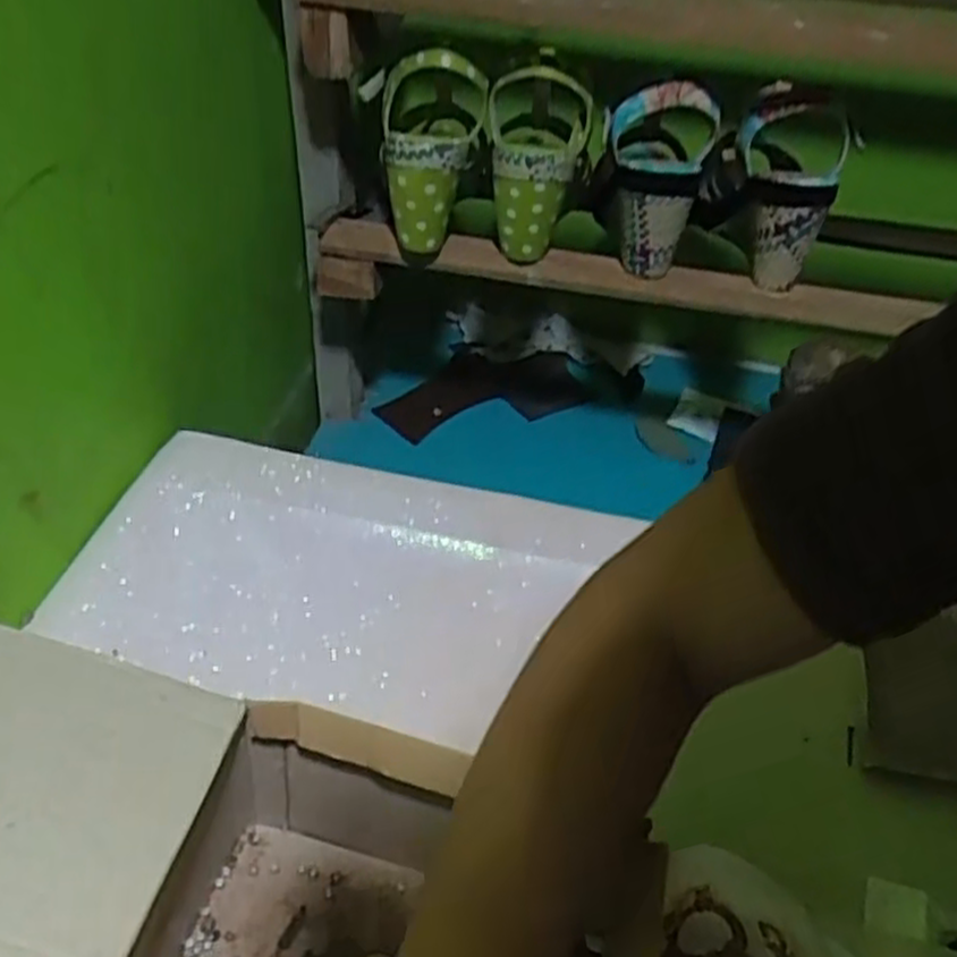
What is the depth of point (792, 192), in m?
0.64
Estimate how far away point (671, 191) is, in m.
0.65
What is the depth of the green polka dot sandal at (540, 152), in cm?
69.6
